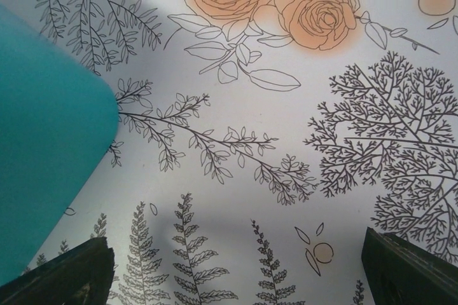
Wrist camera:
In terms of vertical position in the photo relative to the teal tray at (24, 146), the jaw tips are further down.
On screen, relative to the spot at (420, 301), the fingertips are higher.
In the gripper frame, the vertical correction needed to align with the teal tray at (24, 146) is 1.6 inches up.
